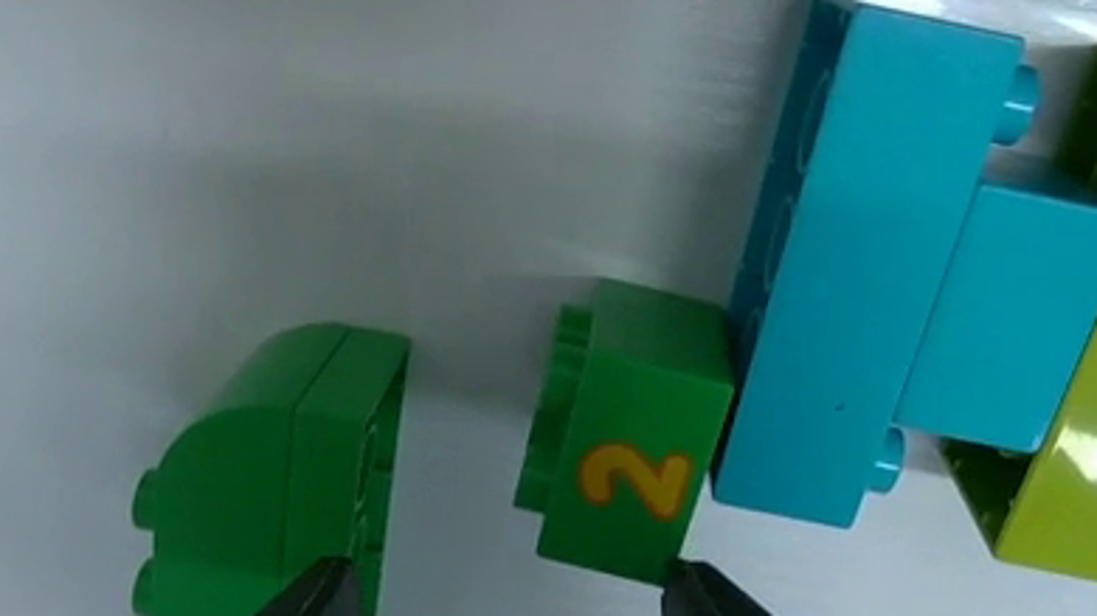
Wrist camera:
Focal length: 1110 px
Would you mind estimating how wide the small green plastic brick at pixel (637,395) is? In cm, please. That'd be about 2.4 centimeters.
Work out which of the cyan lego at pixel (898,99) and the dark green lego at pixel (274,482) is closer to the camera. The closer one is the cyan lego.
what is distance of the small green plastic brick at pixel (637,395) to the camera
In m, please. Somewhere near 0.140 meters.
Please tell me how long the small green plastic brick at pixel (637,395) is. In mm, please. Looks like 41 millimeters.
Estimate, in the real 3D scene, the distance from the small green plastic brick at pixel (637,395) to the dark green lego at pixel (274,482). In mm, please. Looks like 50 millimeters.
